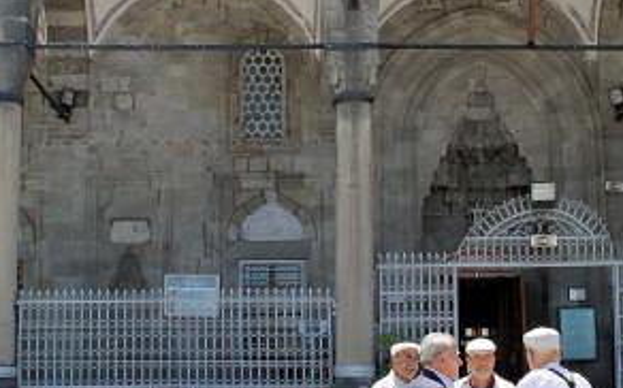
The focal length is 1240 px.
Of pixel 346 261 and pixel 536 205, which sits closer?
pixel 346 261

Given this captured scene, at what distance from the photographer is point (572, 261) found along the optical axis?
12.2 m

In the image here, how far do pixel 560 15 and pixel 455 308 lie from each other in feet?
17.6

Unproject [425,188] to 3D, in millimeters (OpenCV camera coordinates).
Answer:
(1436, -69, 15664)

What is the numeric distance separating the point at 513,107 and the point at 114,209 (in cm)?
520

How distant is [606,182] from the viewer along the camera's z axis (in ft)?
50.6

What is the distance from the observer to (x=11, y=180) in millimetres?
11965

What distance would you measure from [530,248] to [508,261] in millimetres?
659

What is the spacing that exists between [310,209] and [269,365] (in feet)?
13.0

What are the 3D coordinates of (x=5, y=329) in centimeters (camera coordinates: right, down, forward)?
(-291, 128, 1179)

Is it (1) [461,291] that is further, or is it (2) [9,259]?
(1) [461,291]

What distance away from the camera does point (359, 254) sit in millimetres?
11733

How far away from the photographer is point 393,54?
15.8 meters

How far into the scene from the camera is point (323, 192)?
50.7 feet

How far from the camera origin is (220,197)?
15523 mm

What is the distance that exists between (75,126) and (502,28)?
5.55 meters

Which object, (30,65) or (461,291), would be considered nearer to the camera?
(30,65)

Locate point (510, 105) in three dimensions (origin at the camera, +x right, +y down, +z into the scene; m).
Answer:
(2.54, -1.13, 15.82)

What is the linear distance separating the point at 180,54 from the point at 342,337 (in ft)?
18.2

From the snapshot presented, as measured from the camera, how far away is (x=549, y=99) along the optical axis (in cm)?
1572

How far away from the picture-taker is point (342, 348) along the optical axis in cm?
1161
